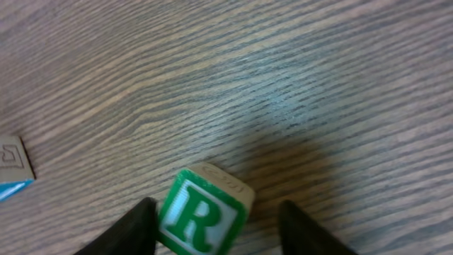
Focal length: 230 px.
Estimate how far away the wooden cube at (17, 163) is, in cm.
14.1
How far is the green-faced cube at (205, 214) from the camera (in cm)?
8.6
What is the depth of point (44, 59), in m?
0.144
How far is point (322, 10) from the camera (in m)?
0.111
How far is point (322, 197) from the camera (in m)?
0.104
